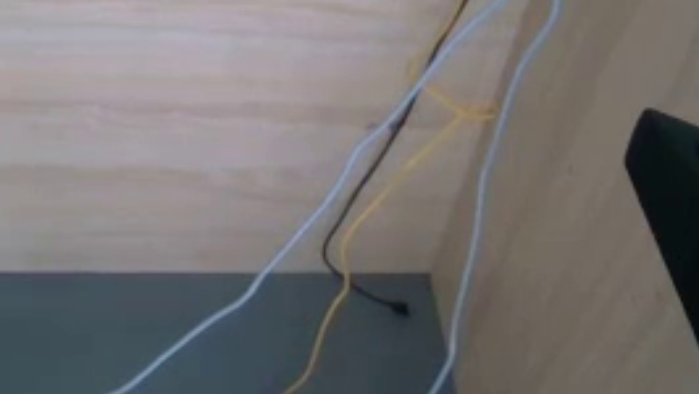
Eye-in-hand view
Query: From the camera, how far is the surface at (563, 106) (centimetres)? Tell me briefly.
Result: Around 89.8 centimetres.
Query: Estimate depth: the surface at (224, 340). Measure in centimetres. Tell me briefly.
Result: 116.4 centimetres from the camera.
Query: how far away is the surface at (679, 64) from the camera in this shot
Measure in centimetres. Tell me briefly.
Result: It's roughly 72.1 centimetres from the lens.
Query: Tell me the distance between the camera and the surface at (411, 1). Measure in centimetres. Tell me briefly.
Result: Maybe 94.5 centimetres.
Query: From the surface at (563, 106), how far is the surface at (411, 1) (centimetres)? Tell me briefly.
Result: approx 19.1 centimetres
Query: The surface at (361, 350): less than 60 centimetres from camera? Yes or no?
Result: no
